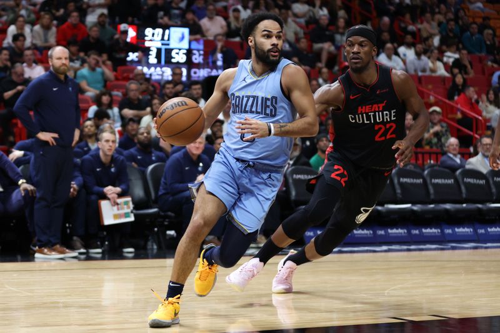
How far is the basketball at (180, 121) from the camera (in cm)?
829.7
